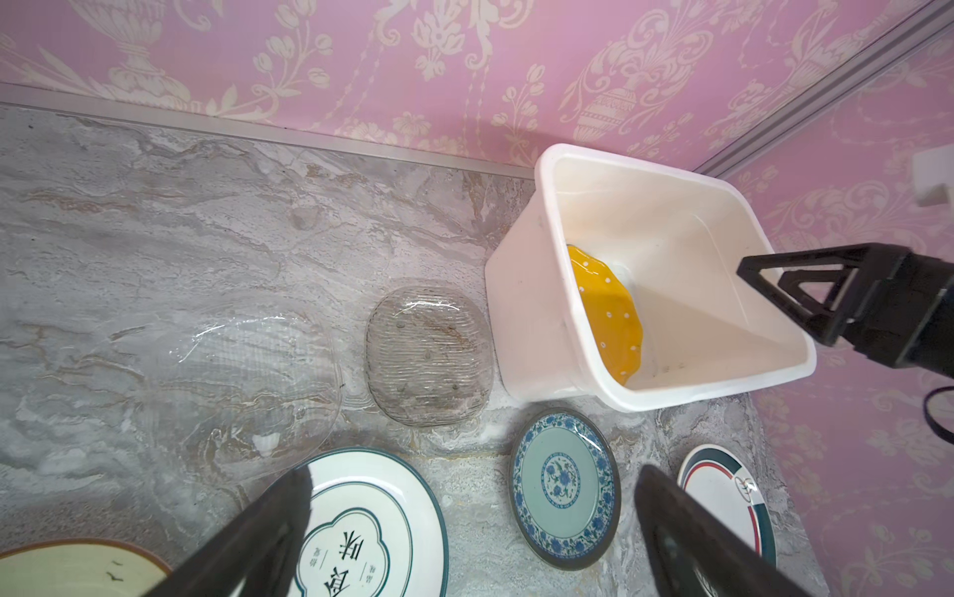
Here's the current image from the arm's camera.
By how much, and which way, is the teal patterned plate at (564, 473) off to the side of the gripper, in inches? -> right: 4.4
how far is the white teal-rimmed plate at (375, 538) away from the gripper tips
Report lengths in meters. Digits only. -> 0.276
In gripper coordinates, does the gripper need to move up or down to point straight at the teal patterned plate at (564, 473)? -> down
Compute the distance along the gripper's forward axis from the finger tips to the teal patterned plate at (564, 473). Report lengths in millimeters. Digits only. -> 203
